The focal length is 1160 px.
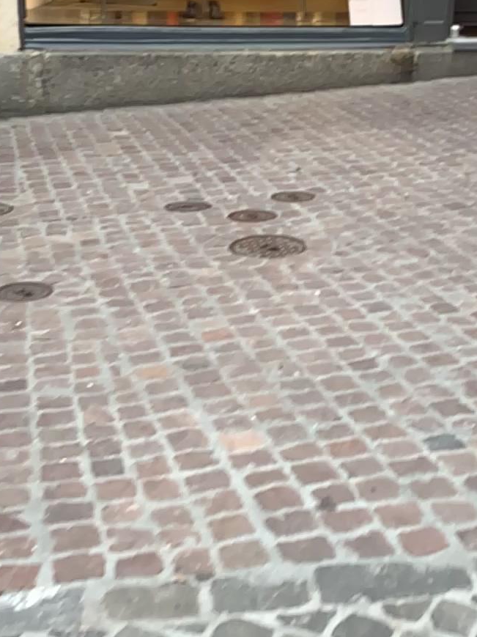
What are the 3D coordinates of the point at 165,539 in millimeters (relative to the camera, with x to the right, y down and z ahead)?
(-147, 452, 2413)

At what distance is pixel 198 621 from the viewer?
7.03 ft

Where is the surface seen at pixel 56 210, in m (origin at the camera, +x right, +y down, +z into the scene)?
(-0.76, -0.46, 4.95)

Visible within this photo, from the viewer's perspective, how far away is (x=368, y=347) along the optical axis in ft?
11.0

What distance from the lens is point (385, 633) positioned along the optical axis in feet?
6.84

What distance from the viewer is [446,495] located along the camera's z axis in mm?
2533

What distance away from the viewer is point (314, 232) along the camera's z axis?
4460mm

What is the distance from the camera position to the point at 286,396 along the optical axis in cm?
305

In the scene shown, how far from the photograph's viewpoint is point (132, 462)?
274cm

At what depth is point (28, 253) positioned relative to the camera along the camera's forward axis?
4.36m

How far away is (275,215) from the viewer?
4707 millimetres
